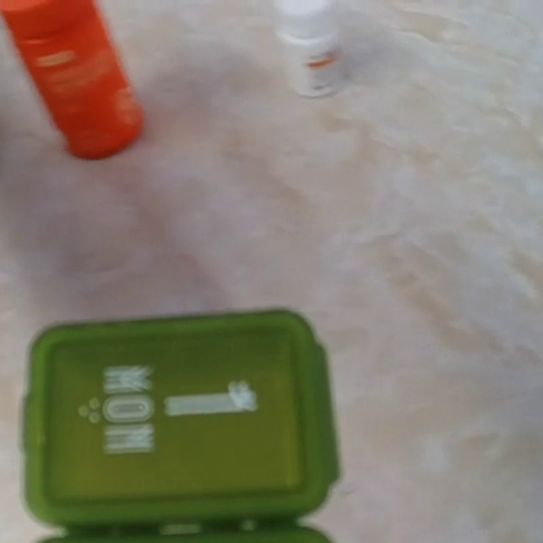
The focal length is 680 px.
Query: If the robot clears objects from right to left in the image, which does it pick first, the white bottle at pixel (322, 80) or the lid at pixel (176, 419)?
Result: the white bottle
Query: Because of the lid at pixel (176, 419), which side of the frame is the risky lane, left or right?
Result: left
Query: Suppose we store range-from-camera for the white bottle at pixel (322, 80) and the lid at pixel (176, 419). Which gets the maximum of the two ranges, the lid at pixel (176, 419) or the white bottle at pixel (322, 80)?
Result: the white bottle
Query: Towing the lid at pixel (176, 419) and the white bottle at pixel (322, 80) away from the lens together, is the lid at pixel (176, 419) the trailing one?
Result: yes
